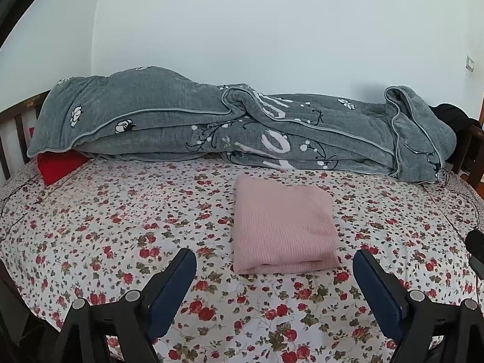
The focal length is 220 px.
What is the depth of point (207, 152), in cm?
69.6
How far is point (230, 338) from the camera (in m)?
0.247
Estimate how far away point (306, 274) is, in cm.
34.2
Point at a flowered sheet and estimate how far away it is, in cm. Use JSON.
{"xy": [92, 236], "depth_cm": 33.5}
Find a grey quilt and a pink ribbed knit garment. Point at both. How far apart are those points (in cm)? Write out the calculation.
Grey quilt: at (147, 114), depth ≈ 55.3 cm
Pink ribbed knit garment: at (284, 229), depth ≈ 35.6 cm
Gap in the image plane ≈ 51.5 cm
Depth gap = 55.3 - 35.6 = 19.7 cm
Straight-line distance = √(gap in the image plane² + depth gap²) = √(51.5² + 19.7²) = 55.1 cm
